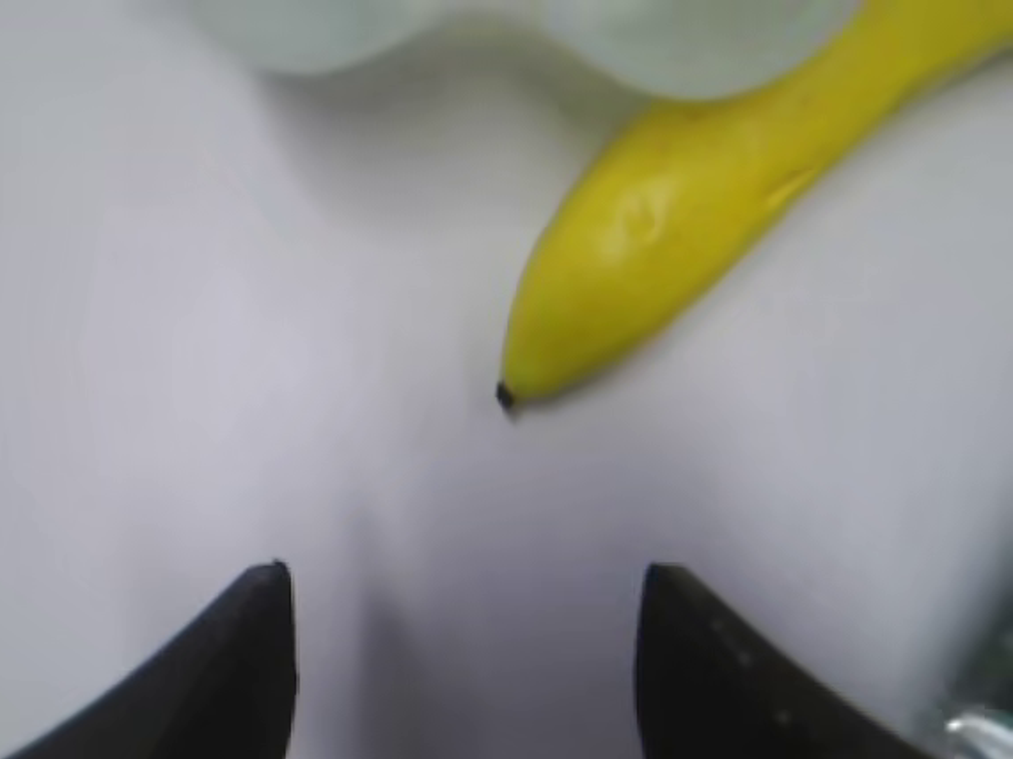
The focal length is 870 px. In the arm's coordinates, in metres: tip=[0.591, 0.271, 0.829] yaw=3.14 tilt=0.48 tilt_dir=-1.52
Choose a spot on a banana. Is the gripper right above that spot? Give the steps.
Banana: pixel (696, 181)
Going straight down, the gripper lands at: (467, 578)
Error right in the image ≈ 0.040 m
Error up in the image ≈ 0.073 m
Image right, in the arm's axes = (cos(yaw), sin(yaw)) = (cos(3.14), sin(3.14)) = (-1.000, 0.002)
Image up, in the arm's axes = (-sin(yaw), cos(yaw)) = (-0.002, -1.000)
Move = error right * image right + error up * image up = 0.040 * (-1.000, 0.002) + 0.073 * (-0.002, -1.000) = (-0.040, -0.073) m
Goal = tip + move = (0.591, 0.271) + (-0.040, -0.073) = (0.551, 0.198) m
Distance to move = sqrt((-0.040)^2 + (-0.073)^2) = 0.083 m
Lined up (within 0.02 m)? 0.083 >= 0.02, so no
